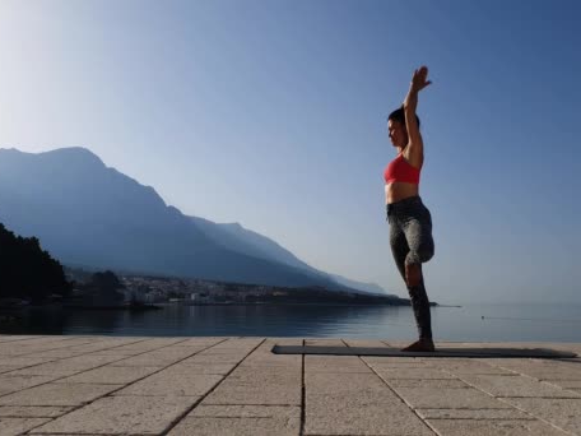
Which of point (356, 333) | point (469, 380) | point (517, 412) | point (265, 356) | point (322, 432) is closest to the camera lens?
point (322, 432)

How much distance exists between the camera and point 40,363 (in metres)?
4.46

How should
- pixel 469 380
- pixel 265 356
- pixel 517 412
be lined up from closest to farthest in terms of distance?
pixel 517 412 < pixel 469 380 < pixel 265 356

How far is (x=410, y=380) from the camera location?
11.9 ft

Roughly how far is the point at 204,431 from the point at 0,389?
1.80 metres

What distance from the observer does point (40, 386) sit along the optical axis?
3273 millimetres

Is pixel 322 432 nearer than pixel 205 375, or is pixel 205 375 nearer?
pixel 322 432

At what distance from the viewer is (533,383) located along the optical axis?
358cm

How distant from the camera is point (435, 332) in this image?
207ft

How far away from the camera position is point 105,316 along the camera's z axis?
252 feet

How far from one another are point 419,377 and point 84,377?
248cm

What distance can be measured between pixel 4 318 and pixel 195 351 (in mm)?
54903

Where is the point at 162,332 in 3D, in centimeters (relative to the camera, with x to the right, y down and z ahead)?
(-1205, 1073, 4701)

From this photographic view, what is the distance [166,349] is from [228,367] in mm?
1912

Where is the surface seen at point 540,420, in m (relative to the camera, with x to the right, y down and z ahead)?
(1.23, 0.99, 2.46)

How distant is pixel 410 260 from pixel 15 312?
66839mm

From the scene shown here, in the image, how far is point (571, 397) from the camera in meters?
3.07

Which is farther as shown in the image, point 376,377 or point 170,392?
point 376,377

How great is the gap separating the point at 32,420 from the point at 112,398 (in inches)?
21.9

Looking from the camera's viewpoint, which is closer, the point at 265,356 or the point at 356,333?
the point at 265,356

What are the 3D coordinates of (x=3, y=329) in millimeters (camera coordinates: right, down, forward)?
(-22659, 8794, 39301)

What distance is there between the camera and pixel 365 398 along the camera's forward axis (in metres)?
2.91

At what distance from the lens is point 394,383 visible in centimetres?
350
